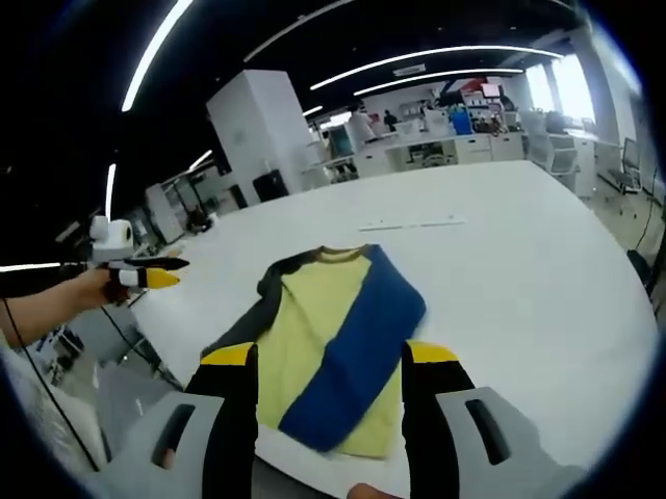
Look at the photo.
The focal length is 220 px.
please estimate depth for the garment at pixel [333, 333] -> 13.0 inches
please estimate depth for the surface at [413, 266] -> 16.1 inches
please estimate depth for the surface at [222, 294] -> 22.6 inches
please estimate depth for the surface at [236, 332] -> 15.9 inches
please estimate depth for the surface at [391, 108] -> 270.5 inches
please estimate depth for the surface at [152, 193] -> 231.8 inches
